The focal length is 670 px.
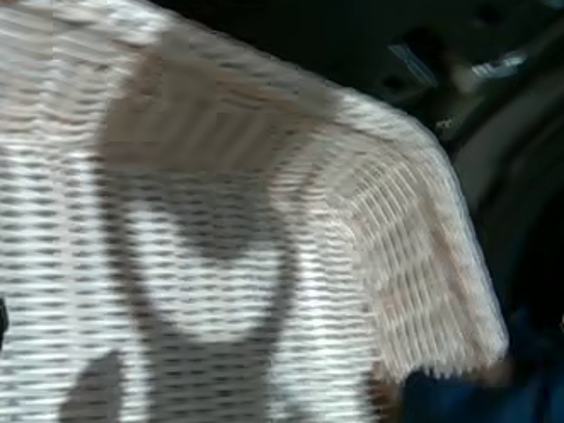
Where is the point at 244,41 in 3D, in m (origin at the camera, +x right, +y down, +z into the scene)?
(-0.019, -0.084, 0.338)

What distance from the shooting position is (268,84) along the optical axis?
279 millimetres

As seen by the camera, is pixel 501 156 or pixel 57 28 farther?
pixel 501 156

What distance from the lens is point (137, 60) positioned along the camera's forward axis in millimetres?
242

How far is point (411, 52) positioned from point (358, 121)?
0.127 feet

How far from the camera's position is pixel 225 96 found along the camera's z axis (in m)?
0.275

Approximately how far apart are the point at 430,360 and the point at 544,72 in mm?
148

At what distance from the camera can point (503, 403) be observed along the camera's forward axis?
1.083 ft

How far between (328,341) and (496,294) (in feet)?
0.324

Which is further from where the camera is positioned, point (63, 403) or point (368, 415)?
point (368, 415)

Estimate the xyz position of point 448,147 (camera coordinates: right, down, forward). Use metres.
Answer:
(0.086, -0.033, 0.363)

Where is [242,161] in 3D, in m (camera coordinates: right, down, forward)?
(-0.019, -0.023, 0.317)

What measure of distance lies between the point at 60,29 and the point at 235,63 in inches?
2.84

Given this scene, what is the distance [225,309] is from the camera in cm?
28.9

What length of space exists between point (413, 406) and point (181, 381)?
134 mm

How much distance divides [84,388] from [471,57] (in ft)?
0.712

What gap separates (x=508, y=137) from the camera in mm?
341

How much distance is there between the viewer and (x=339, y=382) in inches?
12.81

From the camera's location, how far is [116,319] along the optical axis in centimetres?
24.9

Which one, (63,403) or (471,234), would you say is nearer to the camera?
(63,403)

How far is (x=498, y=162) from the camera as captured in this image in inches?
13.73
